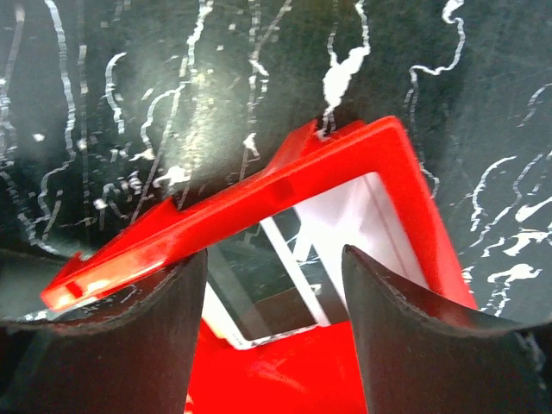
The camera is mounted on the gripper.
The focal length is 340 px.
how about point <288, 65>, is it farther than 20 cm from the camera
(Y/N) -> N
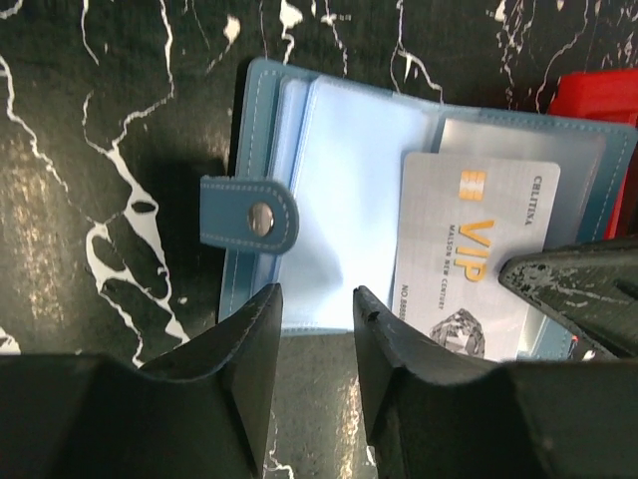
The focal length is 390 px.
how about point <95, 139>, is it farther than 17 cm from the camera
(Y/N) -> N
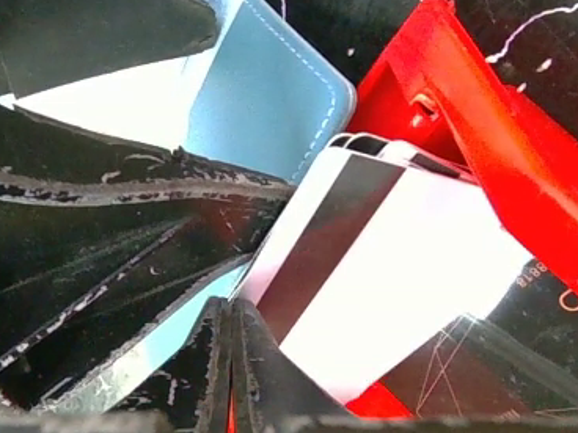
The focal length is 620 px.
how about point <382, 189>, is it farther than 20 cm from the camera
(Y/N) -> N
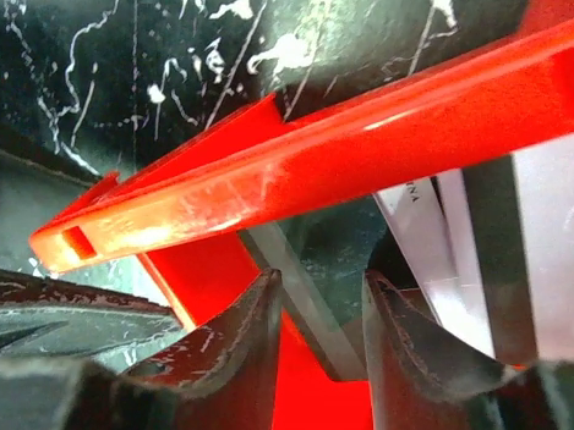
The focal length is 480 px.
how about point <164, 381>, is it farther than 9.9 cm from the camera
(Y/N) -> N
